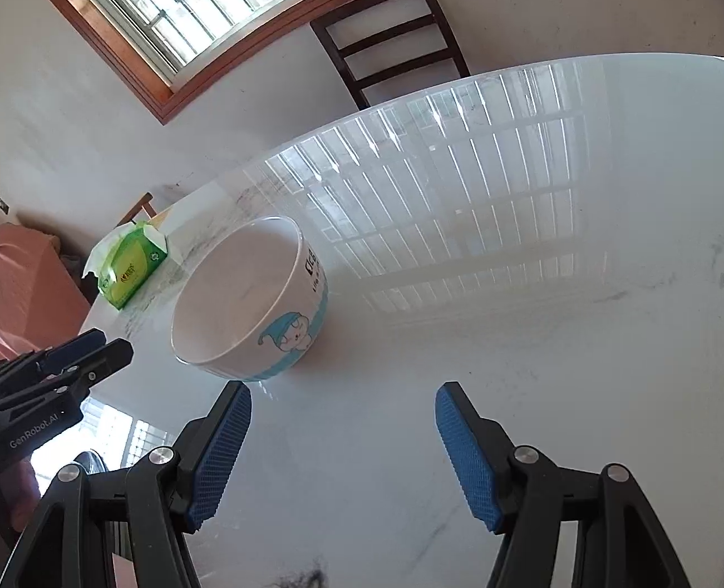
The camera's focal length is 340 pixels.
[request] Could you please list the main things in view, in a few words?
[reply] Bowl, green packet, table, chair, window, grippers
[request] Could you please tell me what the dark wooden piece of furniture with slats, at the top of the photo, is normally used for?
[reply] It is a chair, which is normally used for sitting on.
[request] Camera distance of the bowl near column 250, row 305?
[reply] Approx. 255 millimeters.
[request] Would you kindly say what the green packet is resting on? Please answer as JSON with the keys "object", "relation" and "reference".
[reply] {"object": "green packet", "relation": "on", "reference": "white table"}
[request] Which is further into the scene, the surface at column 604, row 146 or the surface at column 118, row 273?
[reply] The surface at column 118, row 273.
